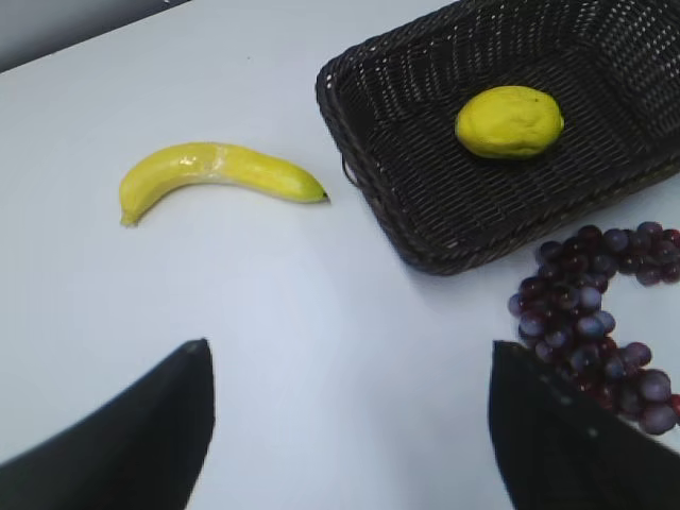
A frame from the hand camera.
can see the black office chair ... Nope.
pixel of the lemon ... (510, 122)
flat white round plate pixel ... Not in frame.
